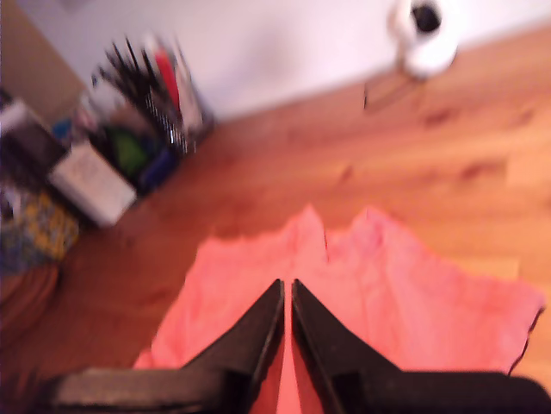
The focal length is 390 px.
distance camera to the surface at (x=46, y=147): 89.3 centimetres
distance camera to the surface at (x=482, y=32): 66.9 centimetres
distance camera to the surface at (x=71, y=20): 103.4 centimetres
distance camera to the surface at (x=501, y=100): 51.9 centimetres
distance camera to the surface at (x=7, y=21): 113.2 centimetres
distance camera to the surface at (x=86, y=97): 105.3 centimetres
